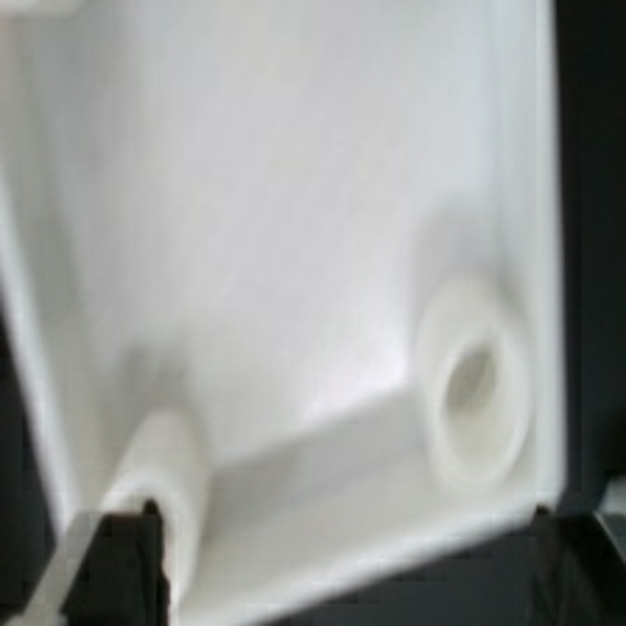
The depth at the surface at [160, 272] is sixteen centimetres.
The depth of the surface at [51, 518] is eighteen centimetres.
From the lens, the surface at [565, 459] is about eighteen centimetres away.
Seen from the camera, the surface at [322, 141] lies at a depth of sixteen centimetres.
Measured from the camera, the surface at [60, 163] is fifteen centimetres away.
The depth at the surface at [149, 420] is seventeen centimetres.
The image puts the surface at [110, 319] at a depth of sixteen centimetres.
